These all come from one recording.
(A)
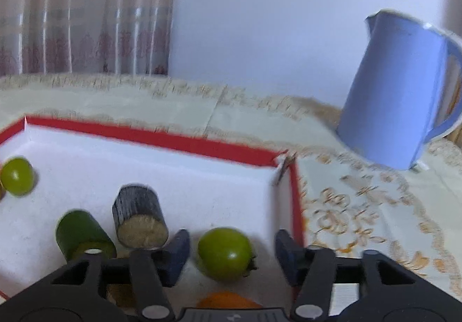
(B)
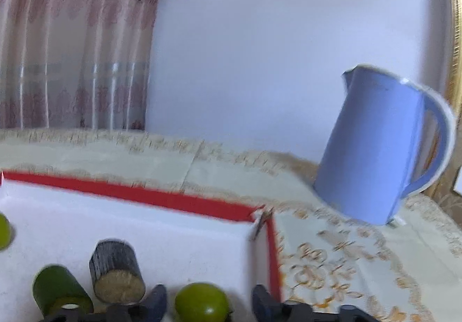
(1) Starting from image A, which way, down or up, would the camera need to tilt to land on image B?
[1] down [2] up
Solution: 2
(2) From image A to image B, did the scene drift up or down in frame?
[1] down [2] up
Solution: 1
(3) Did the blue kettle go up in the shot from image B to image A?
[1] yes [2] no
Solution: 1
